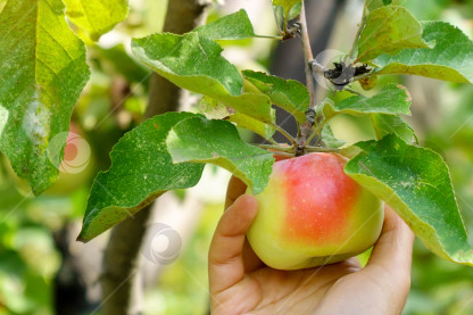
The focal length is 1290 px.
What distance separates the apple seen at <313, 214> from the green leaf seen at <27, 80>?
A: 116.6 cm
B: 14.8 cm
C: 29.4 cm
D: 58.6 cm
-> B
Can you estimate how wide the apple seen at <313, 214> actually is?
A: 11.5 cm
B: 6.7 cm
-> B
